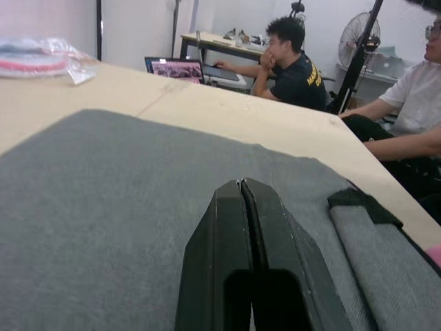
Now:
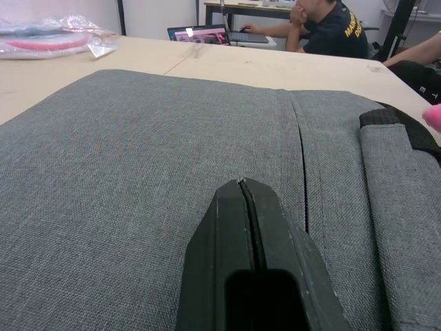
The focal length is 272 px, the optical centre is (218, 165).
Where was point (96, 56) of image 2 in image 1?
[75, 82]
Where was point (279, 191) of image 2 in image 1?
hidden
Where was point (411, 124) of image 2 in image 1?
[366, 196]
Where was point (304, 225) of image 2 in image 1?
hidden
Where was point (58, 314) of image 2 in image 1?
out of view
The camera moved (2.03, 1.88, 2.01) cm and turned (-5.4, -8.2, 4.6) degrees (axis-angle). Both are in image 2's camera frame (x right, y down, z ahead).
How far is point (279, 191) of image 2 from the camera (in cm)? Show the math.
Same point in image 1: hidden, so can't triangulate
Depth ≈ 11.0 cm
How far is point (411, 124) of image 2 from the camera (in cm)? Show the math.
Same point in image 1: (366, 196)
Lens distortion: too large to triangulate
Depth ≈ 15.0 cm
